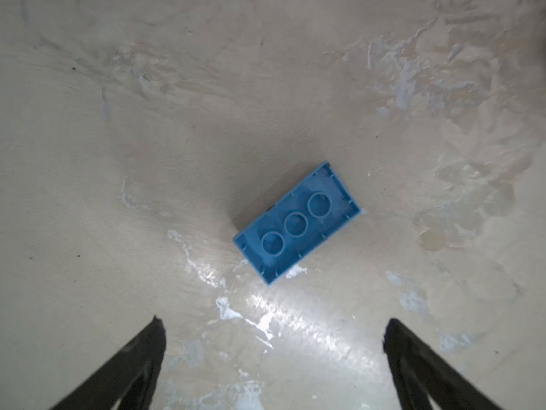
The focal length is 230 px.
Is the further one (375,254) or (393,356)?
(375,254)

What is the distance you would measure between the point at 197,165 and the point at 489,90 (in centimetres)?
16.6

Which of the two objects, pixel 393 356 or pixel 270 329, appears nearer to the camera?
pixel 393 356

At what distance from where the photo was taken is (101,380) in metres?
0.07

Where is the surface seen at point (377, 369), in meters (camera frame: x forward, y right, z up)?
(0.147, 0.066, -0.096)

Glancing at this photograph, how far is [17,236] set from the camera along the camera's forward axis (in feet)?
0.47

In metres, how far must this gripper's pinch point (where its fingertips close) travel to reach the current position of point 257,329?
0.06

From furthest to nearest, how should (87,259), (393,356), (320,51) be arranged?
(87,259), (320,51), (393,356)

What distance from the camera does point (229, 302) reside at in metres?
0.14

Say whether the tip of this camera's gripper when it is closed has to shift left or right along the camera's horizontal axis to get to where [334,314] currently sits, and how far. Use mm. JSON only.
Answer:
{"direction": "right", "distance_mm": 38}

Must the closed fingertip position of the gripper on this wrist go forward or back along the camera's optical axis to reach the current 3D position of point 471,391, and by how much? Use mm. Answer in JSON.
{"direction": "back", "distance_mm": 35}

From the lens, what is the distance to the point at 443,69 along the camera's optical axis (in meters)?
0.12

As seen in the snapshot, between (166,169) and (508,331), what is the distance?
0.23m

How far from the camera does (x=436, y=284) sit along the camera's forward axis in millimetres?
138

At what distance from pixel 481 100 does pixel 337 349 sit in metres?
0.16

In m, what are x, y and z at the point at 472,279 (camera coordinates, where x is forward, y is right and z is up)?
(0.137, 0.119, -0.042)

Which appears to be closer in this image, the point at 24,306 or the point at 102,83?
the point at 102,83

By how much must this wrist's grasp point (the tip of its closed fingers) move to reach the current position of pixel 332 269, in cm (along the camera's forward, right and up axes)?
(4.3, 3.6, 1.2)

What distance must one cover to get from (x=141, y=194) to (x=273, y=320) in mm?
107

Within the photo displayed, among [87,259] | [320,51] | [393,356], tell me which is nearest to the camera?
[393,356]

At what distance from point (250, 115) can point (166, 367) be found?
157mm

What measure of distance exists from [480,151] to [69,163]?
236 millimetres

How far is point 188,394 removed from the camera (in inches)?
6.05

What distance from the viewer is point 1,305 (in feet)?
0.49

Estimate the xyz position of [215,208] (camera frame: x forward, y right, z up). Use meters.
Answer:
(0.136, -0.034, -0.002)

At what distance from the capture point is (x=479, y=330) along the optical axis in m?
0.14

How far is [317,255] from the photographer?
13.8 cm
